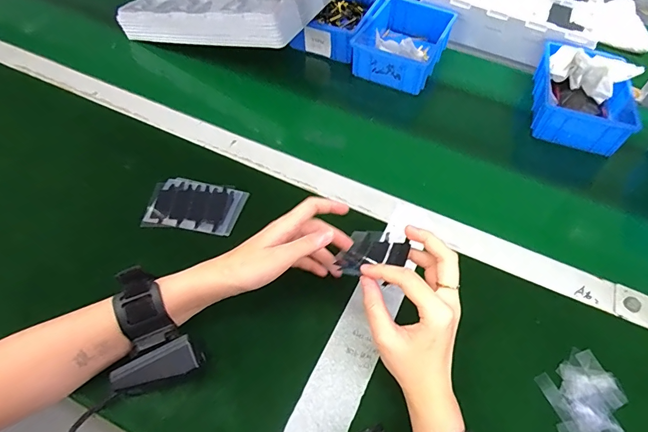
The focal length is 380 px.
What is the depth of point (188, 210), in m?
0.450
